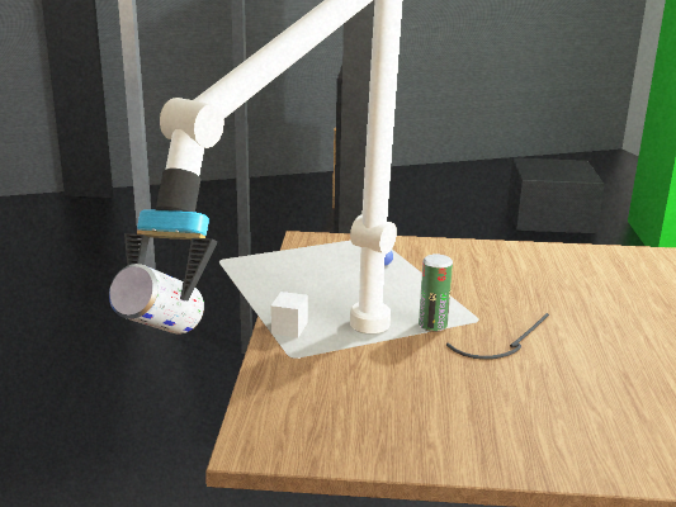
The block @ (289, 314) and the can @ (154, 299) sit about 52 centimeters from each other.
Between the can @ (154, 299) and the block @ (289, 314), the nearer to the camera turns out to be the can.
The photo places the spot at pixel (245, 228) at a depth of 293 centimeters.
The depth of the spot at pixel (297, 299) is 148 centimeters.
